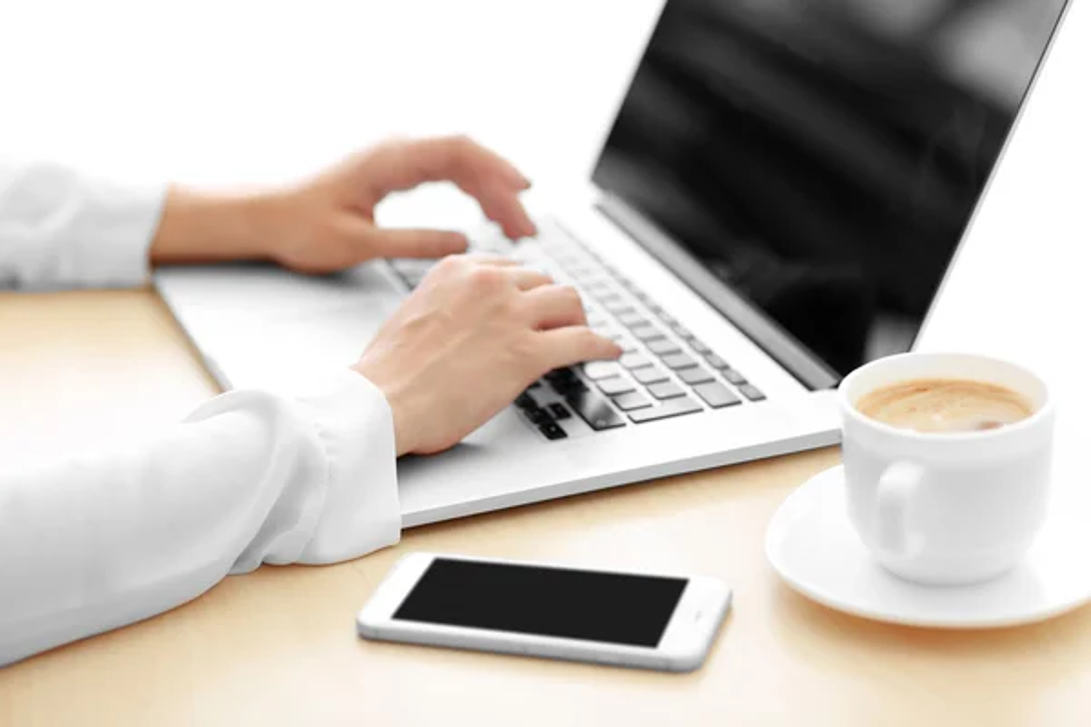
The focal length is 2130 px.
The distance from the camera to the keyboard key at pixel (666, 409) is 98.3 cm.
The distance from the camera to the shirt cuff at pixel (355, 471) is 90.5 cm.
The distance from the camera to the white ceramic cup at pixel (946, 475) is 80.2 cm.
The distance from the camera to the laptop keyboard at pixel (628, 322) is 109.0 cm.
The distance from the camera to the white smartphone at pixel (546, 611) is 83.8 cm.
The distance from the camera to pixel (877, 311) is 99.3 cm.
